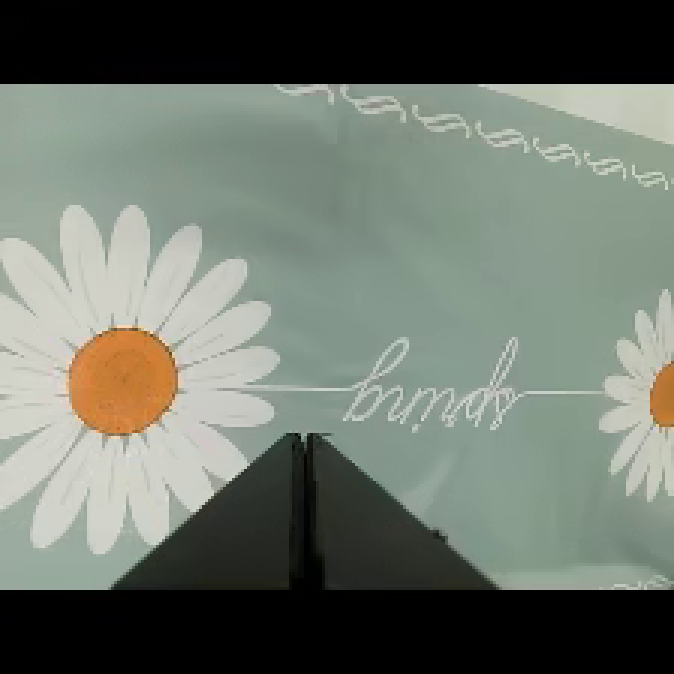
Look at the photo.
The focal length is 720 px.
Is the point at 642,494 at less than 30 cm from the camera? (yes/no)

no

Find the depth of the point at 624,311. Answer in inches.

14.7 in

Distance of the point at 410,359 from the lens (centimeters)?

31.0 cm

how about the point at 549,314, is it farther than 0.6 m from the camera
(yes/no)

no

